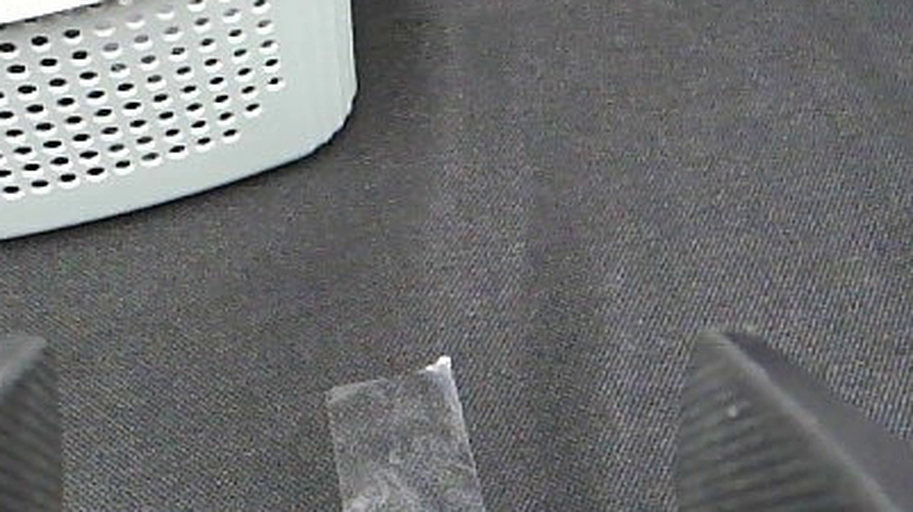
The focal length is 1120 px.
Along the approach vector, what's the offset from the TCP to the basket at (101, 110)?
266 mm
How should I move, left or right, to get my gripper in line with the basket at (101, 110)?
left
